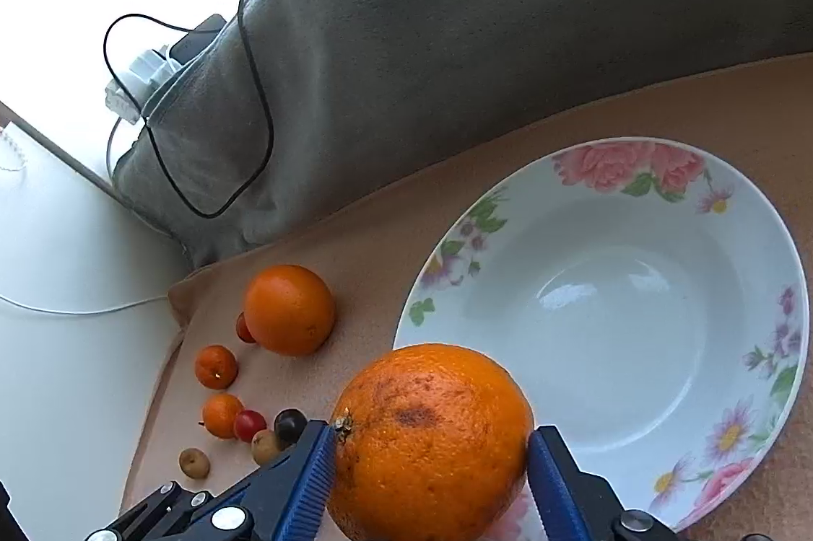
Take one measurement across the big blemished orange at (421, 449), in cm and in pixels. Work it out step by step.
Real size: about 5.0 cm
Endpoints: (337, 434), (523, 469)
Apparent size = sqrt((523 - 337)^2 + (469 - 434)^2) = 189 px
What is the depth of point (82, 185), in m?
0.422
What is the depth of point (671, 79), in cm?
19.9
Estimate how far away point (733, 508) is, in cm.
11.1
